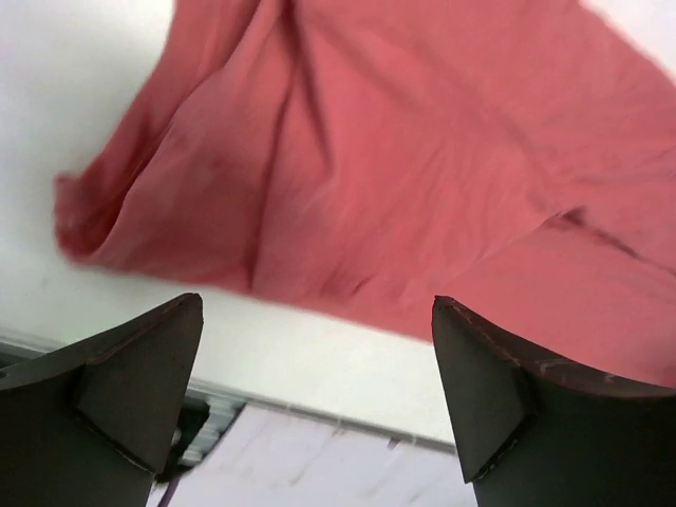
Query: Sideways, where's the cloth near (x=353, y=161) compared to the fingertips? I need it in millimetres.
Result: Right by 18 millimetres
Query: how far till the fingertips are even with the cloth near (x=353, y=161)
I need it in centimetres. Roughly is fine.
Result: Approx. 12 centimetres
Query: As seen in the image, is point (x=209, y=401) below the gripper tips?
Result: Yes
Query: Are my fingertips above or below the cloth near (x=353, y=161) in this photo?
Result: Below
